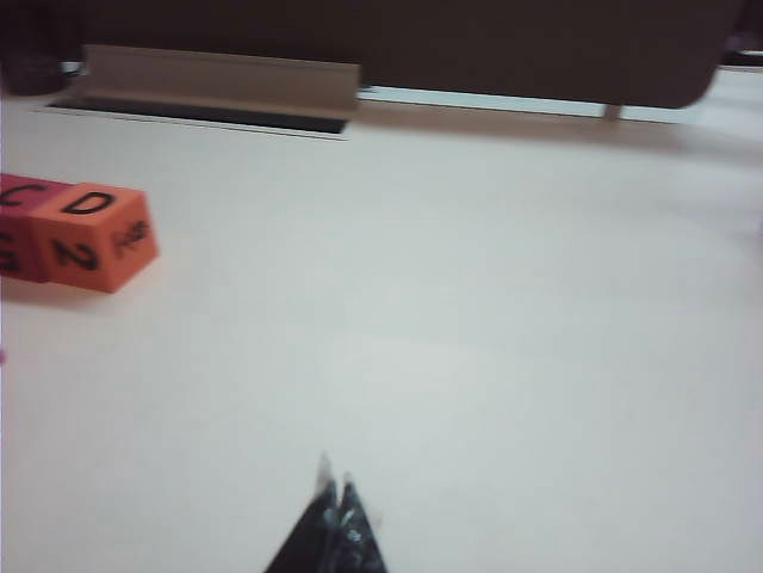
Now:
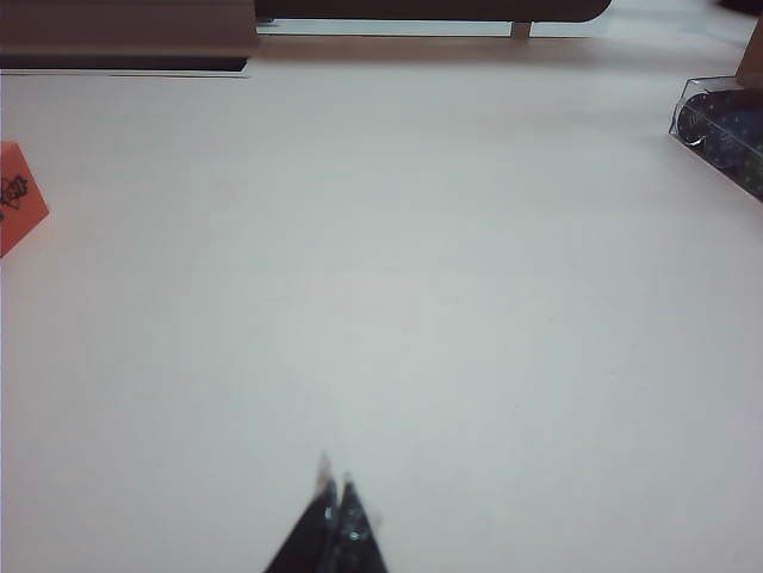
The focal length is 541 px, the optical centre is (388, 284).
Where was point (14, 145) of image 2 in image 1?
[141, 193]
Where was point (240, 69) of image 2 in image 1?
[340, 132]
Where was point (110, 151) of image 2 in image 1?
[218, 200]
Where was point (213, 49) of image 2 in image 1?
[316, 110]
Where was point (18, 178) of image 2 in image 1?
[141, 223]
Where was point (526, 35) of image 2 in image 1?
[617, 117]
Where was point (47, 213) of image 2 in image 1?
[157, 255]
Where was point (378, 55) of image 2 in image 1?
[469, 127]
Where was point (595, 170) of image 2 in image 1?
[682, 264]
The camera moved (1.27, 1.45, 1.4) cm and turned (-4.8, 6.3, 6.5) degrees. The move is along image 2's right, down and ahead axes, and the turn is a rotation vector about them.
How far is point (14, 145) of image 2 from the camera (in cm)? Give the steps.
Match in image 1: (141, 193)
Lens distortion: small
Corrected for the turn = (141, 193) rotated by (4.8, -6.3, -6.5) degrees = (48, 173)
Shift in x = 48 - 14 = 34 px
Pixels from centre = 48 - 388 = -340 px
Depth = (focal length * move right - pixels from centre * move ahead) / shift = (541 * 1.27 - (-340) * 1.4) / 34 = (687.07 - (-476)) / 34 = 1163.07 / 34 = 34.2 cm
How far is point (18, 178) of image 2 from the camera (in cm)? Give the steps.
Match in image 1: (141, 223)
Lens distortion: small
Corrected for the turn = (141, 223) rotated by (4.8, -6.3, -6.5) degrees = (53, 206)
Shift in x = 53 - 18 = 35 px
Pixels from centre = 53 - 388 = -335 px
Depth = (focal length * move right - pixels from centre * move ahead) / shift = (541 * 1.27 - (-335) * 1.4) / 35 = (687.07 - (-469)) / 35 = 1156.07 / 35 = 33.0 cm
